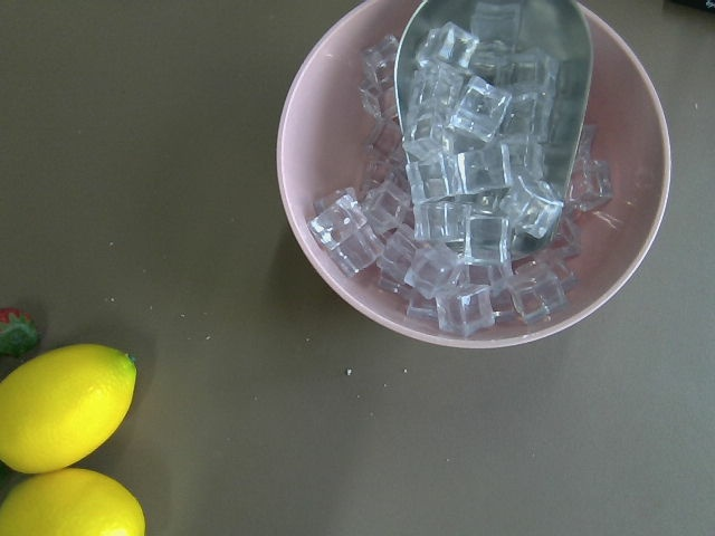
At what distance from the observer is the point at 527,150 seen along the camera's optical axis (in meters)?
0.274

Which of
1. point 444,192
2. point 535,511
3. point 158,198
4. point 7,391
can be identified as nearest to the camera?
point 444,192

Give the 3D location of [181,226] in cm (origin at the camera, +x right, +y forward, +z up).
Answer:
(-12.6, 36.7, 2.9)

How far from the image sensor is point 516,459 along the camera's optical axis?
0.333 m

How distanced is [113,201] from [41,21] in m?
0.159

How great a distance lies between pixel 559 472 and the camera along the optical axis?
0.331 meters

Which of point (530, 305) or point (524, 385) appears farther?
point (524, 385)

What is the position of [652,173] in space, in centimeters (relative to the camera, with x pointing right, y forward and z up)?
(15.3, 26.8, 4.8)

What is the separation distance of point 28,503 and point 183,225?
7.50 inches

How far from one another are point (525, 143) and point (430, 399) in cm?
17.2

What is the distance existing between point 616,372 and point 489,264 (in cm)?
14.2

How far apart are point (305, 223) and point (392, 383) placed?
0.427 ft

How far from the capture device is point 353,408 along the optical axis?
343 millimetres

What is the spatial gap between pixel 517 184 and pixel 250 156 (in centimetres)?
19.4

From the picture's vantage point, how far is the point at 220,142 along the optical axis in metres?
0.375

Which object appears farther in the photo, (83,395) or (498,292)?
(83,395)

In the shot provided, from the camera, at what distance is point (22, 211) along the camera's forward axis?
37.3cm

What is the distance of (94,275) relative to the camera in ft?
1.194

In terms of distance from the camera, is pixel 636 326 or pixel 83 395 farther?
pixel 636 326

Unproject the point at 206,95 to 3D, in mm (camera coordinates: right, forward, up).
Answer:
(-113, 381, 126)

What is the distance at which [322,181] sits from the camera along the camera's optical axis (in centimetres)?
31.5

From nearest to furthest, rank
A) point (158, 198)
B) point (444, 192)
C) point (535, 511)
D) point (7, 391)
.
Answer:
1. point (444, 192)
2. point (7, 391)
3. point (535, 511)
4. point (158, 198)

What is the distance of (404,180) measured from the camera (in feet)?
0.999
